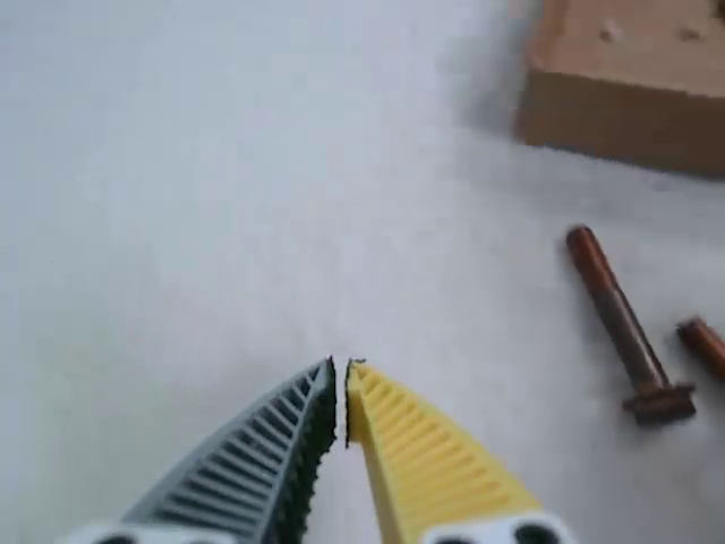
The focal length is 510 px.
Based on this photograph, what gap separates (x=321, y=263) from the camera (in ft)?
0.71

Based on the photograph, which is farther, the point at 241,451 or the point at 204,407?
the point at 204,407

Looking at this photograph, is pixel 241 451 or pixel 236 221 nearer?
pixel 241 451

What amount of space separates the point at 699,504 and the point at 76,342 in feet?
0.78

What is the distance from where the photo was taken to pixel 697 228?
196 mm

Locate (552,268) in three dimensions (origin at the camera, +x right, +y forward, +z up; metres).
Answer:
(0.074, 0.199, 0.002)

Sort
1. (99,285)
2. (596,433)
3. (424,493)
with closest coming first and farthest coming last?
(424,493) < (596,433) < (99,285)

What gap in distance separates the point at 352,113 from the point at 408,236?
0.08 meters

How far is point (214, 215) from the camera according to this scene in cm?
24.2

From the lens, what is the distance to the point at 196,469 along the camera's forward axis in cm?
9.2

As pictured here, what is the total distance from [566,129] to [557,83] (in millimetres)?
26

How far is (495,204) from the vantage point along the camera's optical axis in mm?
216

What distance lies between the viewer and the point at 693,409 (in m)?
0.15

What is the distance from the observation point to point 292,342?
20.3 centimetres

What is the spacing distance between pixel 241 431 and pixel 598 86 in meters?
0.17

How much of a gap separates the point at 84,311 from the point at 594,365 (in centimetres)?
21.1

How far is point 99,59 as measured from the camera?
1.051 ft

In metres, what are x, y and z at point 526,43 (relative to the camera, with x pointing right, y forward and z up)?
(0.083, 0.261, 0.116)

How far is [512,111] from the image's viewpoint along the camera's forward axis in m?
0.24

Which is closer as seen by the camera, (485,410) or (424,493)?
(424,493)

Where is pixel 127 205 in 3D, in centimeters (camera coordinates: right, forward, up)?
(-11.6, 25.5, 3.3)

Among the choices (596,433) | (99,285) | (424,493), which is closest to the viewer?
(424,493)

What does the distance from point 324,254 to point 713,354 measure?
14.6 cm
